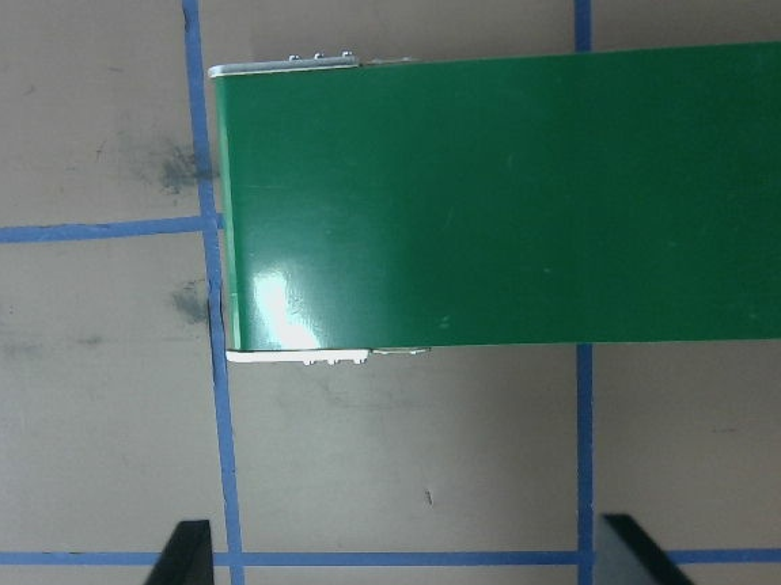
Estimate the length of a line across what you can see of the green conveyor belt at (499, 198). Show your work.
Physical size ≈ 15.0 cm
Opposite edges: (495, 58), (505, 344)
Size in pixels = √((505 - 495)² + (344 - 58)²) = 286 px
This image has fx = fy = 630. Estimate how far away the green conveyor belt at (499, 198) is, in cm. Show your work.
Depth = focal length · physical size / size in pixels = 630 · 15.0 / 286 = 33.0 cm
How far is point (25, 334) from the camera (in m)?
0.44
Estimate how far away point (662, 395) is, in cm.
40.4
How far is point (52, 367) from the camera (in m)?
0.44
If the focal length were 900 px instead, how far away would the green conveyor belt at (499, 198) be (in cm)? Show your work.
Depth = focal length · physical size / size in pixels = 900 · 15.0 / 286 = 47.2 cm
